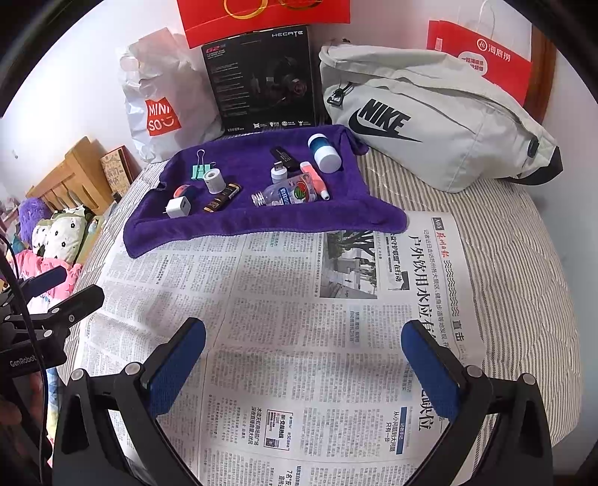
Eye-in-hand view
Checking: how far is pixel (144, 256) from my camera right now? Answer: 29.1 cm
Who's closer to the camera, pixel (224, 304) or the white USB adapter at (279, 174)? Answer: pixel (224, 304)
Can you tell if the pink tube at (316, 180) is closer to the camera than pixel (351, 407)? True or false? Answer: false
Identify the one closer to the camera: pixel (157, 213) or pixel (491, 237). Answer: pixel (491, 237)
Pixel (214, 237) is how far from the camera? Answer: 29.5 cm
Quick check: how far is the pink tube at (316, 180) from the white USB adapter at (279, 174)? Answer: 5.4 cm
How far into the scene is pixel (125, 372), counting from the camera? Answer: 5.7 cm
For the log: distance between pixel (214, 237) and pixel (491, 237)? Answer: 39.4 cm
